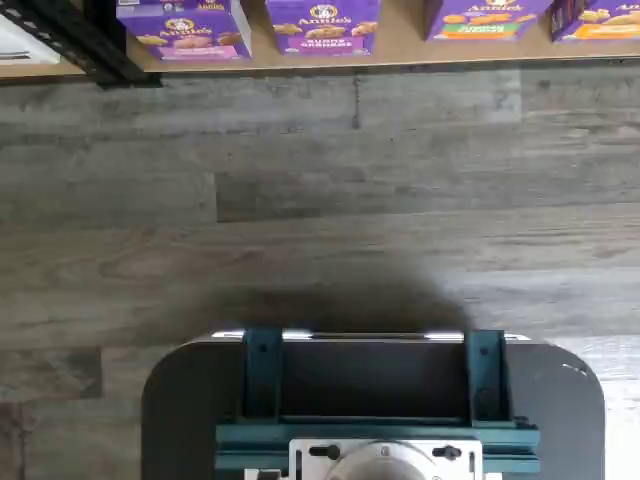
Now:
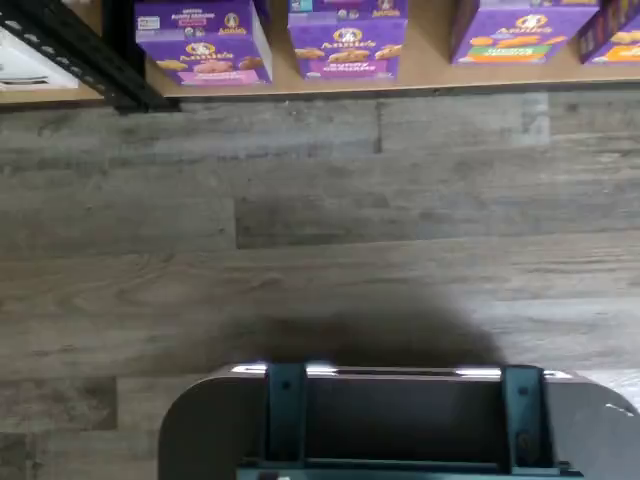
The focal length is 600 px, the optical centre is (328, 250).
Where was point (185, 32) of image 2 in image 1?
[164, 8]
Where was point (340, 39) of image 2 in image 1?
[316, 15]
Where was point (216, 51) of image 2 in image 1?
[195, 27]
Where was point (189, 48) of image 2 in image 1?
[168, 24]
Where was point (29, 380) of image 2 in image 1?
[16, 350]
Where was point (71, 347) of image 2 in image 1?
[56, 318]
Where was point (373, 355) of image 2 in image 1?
[350, 325]
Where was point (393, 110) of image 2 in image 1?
[370, 86]
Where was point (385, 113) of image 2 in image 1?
[362, 89]
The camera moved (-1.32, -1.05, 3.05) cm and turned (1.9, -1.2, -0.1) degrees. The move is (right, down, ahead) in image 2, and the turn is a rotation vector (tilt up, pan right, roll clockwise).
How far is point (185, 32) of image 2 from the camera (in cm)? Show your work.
Match in image 1: (164, 8)
Lens distortion: small
Corrected for the turn = (164, 8) rotated by (-1.9, 1.2, 0.1) degrees = (180, 32)
Parallax in x = 180 - 185 = -5 px, too small to triangulate
Depth ≈ 70.6 cm
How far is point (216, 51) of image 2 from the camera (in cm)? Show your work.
Match in image 1: (195, 27)
Lens distortion: small
Corrected for the turn = (195, 27) rotated by (-1.9, 1.2, 0.1) degrees = (210, 50)
Parallax in x = 210 - 216 = -6 px, too small to triangulate
Depth ≈ 74.6 cm
